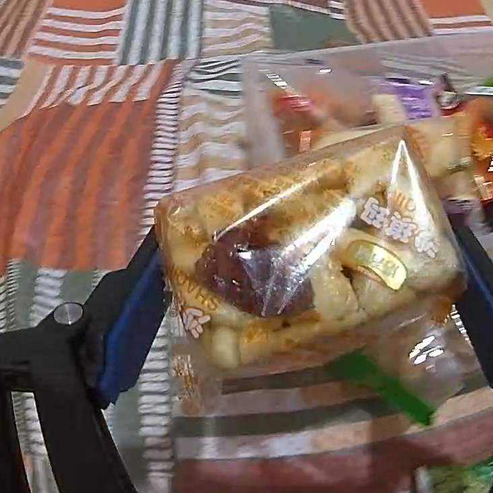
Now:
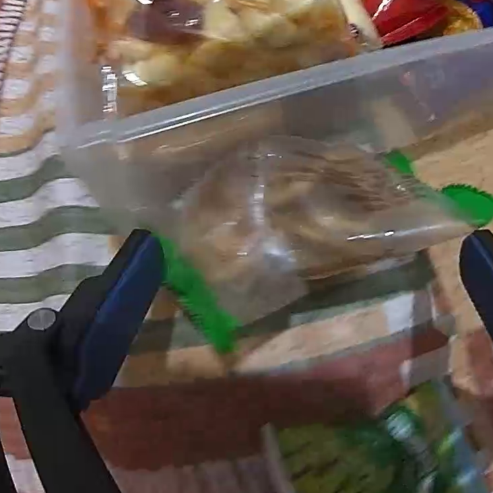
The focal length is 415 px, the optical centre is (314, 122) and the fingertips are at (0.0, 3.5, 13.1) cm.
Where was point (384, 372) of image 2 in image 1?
[492, 430]
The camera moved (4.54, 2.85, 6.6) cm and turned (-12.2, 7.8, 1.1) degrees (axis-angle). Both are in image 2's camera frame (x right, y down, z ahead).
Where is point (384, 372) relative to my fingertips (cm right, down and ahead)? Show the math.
In image 1: (492, 430)
Lens distortion: too large to triangulate
Estimated depth ≈ 12.7 cm
Right of the camera ≈ 2.5 cm
Down from the camera ≈ 8.9 cm
Offset = (right, down, depth) − fingertips = (2.5, 8.9, 12.7) − (0.0, 3.5, 13.1) = (2.5, 5.4, -0.4) cm
If I closed now, would that point be between the fingertips? no
